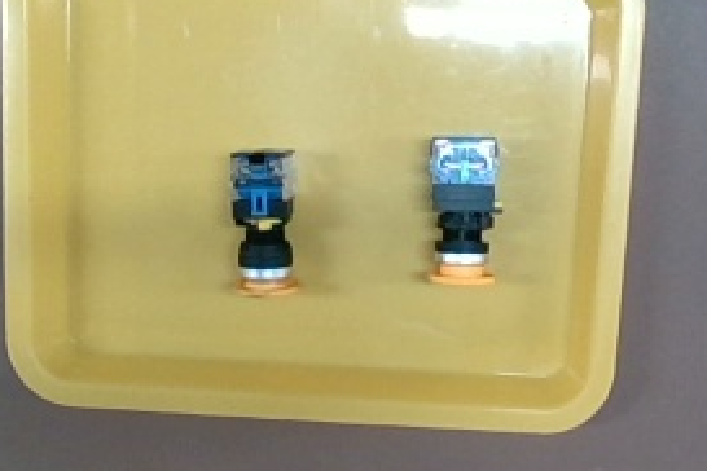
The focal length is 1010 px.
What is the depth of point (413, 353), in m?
0.567
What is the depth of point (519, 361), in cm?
56.7
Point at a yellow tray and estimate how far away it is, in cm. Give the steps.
Pixel: (174, 45)
Endpoints: (6, 155), (627, 188)
Size in the image = sqrt((627 - 6)^2 + (188 - 155)^2) = 622 px
Real size ≈ 32.9 cm
Depth = focal length * real size / size in the image = 1010 * 32.9 / 622 = 53.4 cm
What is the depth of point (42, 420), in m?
0.577
